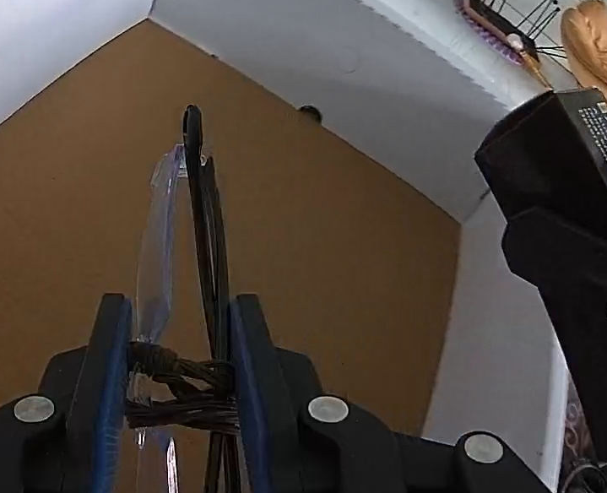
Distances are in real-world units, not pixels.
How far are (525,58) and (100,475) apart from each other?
242.8 centimetres

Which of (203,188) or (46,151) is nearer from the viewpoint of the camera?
(203,188)

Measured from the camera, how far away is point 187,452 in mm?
214

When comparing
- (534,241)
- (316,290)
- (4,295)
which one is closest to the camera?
(534,241)

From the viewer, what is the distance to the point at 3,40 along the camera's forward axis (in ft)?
0.671

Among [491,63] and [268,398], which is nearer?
[268,398]

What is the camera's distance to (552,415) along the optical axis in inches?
7.96

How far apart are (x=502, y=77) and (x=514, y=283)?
1.968 metres

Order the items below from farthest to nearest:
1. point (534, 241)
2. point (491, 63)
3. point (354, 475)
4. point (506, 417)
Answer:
point (491, 63) → point (506, 417) → point (534, 241) → point (354, 475)

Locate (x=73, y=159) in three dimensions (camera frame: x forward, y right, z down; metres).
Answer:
(0.257, -0.123, -0.046)

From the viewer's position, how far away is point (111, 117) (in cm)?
28.3

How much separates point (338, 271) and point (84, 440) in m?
0.242

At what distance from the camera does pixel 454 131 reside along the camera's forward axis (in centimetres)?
34.6

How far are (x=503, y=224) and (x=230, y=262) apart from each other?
190 mm

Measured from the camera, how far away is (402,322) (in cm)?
31.1

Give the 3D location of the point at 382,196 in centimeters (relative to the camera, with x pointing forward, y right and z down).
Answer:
(36.1, 5.6, -3.4)

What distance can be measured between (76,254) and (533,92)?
88.25 inches

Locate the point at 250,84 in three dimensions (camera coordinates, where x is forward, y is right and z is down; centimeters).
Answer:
(35.7, -3.6, -11.5)

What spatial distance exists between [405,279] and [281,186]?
0.325 feet

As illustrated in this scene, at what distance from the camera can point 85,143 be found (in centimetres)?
26.6

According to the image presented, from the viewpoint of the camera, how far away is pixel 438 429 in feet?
0.889

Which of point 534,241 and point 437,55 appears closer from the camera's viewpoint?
point 534,241

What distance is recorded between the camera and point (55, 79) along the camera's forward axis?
27.7 cm
